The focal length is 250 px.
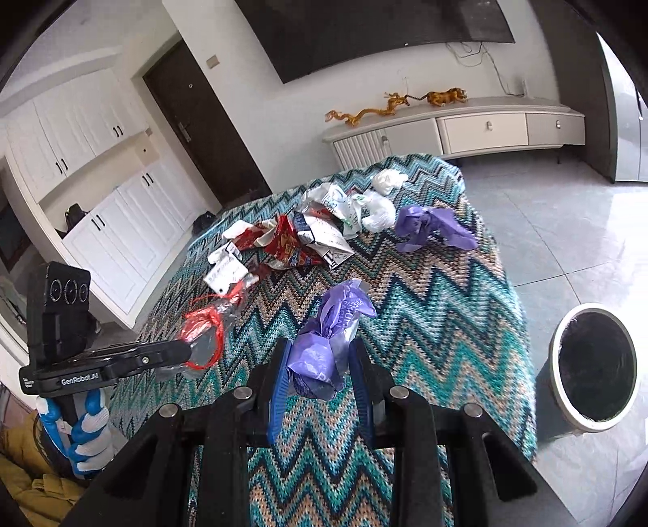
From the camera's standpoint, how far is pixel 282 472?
0.157 metres

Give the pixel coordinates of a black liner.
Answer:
[591,365]

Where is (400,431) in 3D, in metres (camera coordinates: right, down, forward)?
(0.025, 0.045, 0.063)

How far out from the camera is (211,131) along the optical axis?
1.996m

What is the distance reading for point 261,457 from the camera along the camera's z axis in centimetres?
17.2

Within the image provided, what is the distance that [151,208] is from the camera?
1.888 m

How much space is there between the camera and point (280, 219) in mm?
304

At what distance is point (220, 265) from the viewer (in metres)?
0.324

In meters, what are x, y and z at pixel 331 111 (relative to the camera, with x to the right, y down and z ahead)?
(0.071, -0.983, 1.191)

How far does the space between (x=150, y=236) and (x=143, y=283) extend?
445mm

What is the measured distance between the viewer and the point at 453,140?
1.067 meters

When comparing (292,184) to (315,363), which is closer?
(315,363)

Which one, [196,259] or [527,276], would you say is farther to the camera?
[527,276]

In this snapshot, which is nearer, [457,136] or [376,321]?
[376,321]

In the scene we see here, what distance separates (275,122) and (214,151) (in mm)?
1147

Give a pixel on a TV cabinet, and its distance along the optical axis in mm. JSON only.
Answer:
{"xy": [466, 126], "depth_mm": 980}

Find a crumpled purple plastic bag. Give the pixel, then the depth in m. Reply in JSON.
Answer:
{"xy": [328, 345], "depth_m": 0.119}

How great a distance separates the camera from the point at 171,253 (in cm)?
210.1

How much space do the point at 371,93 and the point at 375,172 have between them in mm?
1141

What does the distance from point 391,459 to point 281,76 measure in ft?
5.505
